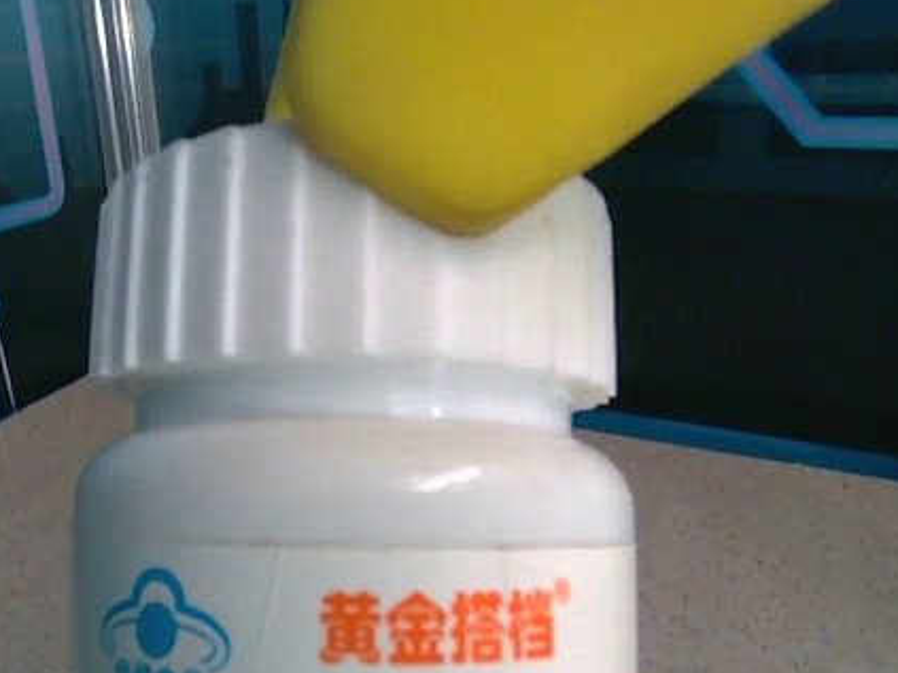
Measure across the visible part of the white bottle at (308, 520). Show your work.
Real span: about 3.8 cm
Opposite edges: (77, 520), (631, 520)
Apparent span = 631 - 77 = 554 px
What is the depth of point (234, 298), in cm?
5.0
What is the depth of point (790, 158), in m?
0.533
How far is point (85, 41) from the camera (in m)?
0.705
